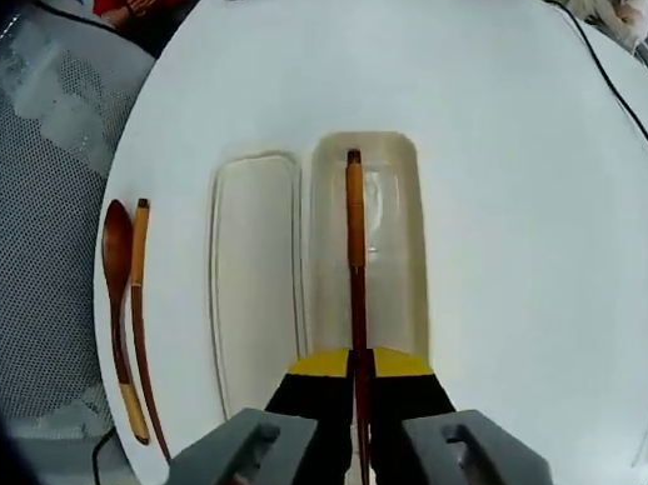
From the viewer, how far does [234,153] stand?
15.7 cm

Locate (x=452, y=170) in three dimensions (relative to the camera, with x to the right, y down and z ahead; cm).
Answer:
(7.4, -4.2, 13.8)

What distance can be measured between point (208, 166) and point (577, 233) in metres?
0.255

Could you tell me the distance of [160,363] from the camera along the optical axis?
0.138m

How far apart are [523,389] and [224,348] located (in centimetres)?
17.8

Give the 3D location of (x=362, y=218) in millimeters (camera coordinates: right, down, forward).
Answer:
(19, -12, 131)

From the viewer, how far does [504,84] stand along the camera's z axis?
0.146 metres

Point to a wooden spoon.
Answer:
(114, 294)

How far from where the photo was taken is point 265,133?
158 millimetres

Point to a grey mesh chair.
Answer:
[29,188]

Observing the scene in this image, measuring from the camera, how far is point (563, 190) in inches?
4.91

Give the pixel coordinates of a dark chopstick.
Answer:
(352, 250)

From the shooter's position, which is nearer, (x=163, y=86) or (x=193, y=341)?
(x=193, y=341)

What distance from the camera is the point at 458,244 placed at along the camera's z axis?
0.425 ft

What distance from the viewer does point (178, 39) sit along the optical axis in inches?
8.22

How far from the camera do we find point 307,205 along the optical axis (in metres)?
0.143

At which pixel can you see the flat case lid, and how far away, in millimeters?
(253,278), 140 millimeters

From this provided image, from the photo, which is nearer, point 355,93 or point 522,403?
point 522,403

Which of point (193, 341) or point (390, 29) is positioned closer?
point (193, 341)

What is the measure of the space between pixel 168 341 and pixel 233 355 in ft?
0.162

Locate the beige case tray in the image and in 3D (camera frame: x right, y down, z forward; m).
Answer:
[394,226], at (0.035, -0.008, 0.130)

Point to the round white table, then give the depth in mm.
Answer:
(504,89), 145 mm

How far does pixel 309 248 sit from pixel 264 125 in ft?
0.288
